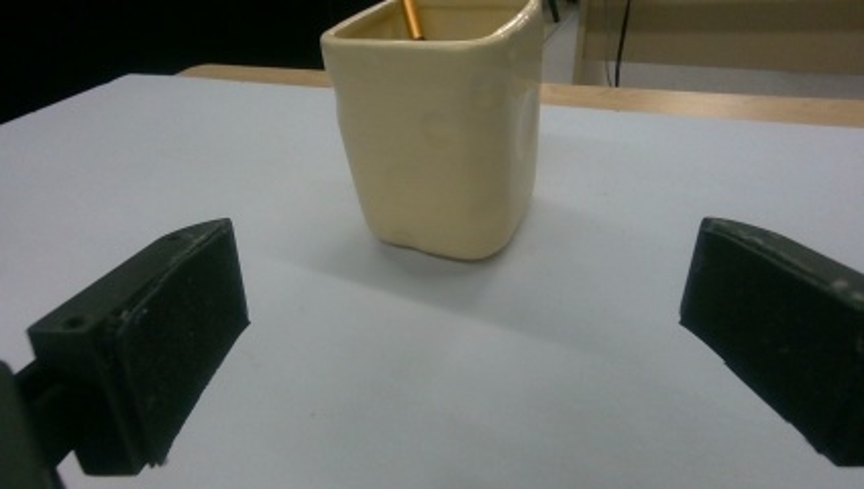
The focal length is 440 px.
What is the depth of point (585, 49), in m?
1.420
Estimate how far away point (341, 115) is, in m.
0.203
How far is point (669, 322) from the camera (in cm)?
19.2
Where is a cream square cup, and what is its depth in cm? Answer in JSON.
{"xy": [439, 94], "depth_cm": 17.3}
